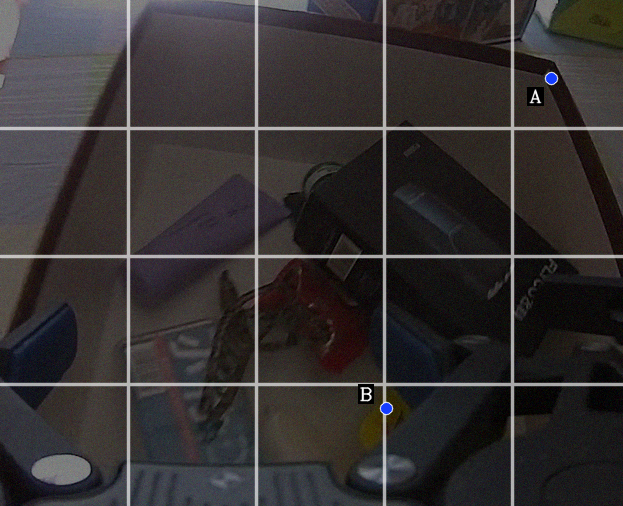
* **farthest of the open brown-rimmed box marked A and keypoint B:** the open brown-rimmed box marked A
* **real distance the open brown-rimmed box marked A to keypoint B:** 8.3 inches
